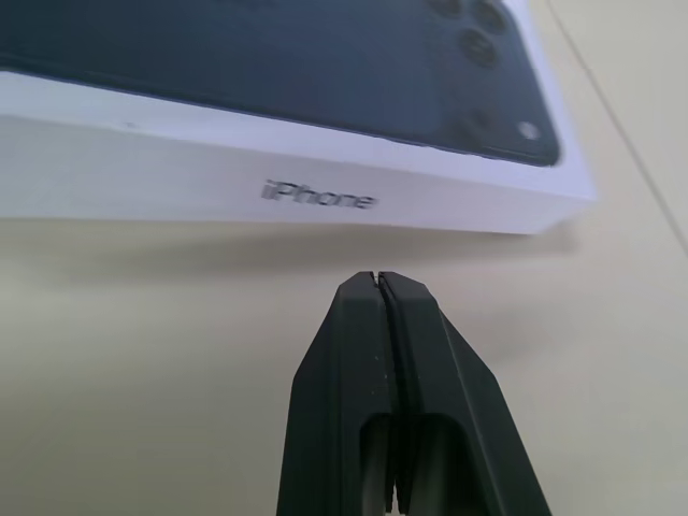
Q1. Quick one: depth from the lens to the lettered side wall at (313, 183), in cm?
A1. It's 9.8 centimeters away.

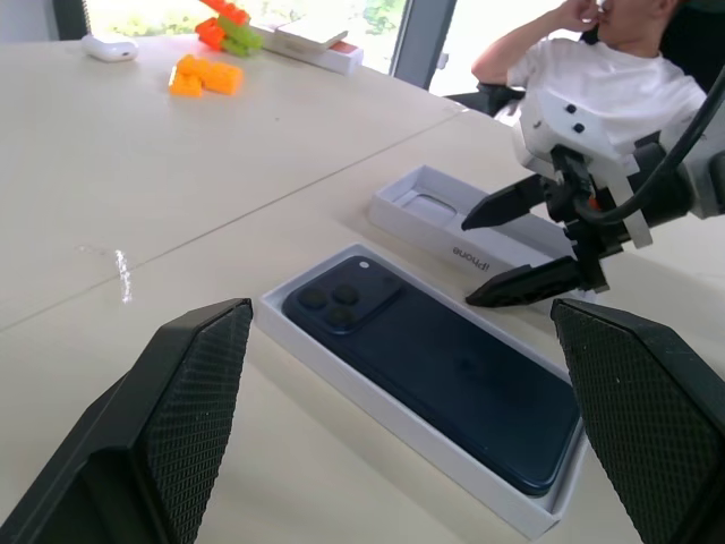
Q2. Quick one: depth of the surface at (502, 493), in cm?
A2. It's 18.9 centimeters away.

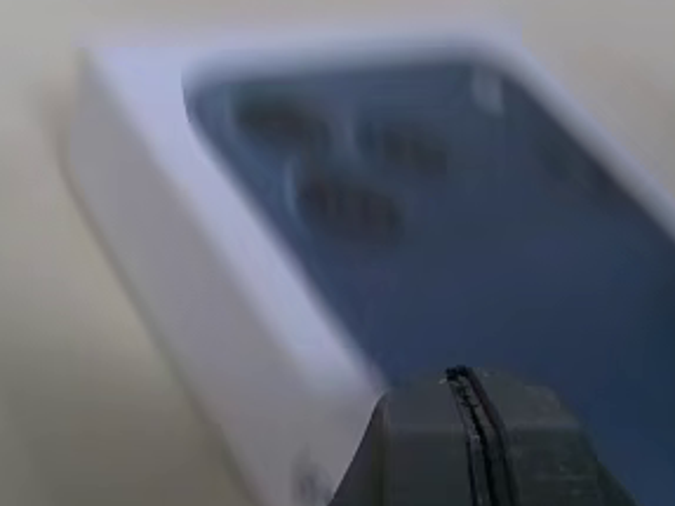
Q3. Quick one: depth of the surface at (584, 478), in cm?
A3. It's 7.0 centimeters away.

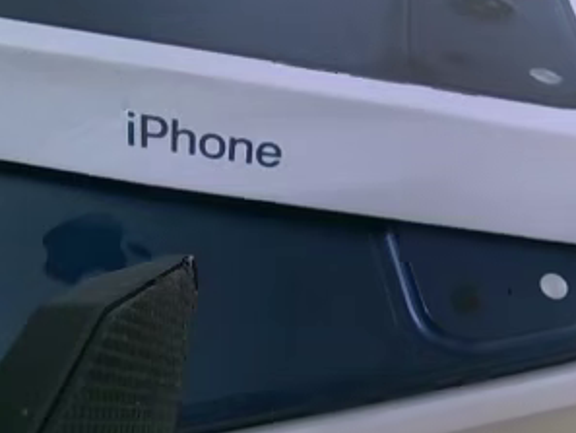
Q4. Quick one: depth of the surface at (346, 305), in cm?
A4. It's 14.8 centimeters away.

